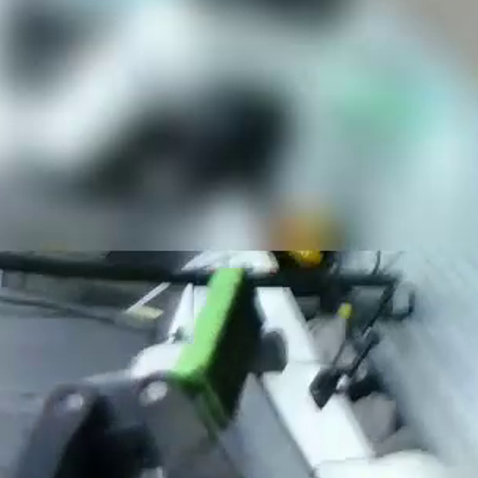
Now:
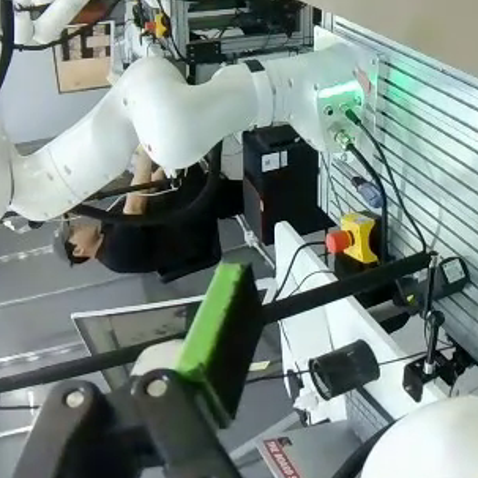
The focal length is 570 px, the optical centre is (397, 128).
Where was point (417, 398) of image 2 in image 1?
[320, 405]
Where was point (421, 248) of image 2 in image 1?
[373, 268]
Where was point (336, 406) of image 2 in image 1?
hidden
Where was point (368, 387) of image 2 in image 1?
[266, 377]
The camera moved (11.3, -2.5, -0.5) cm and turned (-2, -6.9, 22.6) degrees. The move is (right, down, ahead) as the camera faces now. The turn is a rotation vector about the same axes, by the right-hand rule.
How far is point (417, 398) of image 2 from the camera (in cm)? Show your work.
In image 1: (320, 405)
Lens distortion: too large to triangulate
Depth by eye ≈ 82.0 cm
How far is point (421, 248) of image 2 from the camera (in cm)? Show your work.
In image 1: (373, 268)
Lens distortion: small
Without the rotation = (373, 268) rotated by (2, 6.9, -22.6) degrees = (492, 234)
Shift in x = 492 - 421 = 71 px
Pixels from centre = 492 - 397 = 95 px
Depth = (focal length · move right - pixels from centre · move ahead) / shift = (570 · 11.3 - 95 · (-0.5)) / 71 = (6441 - (-47.5)) / 71 = 6488.5 / 71 = 91.4 cm
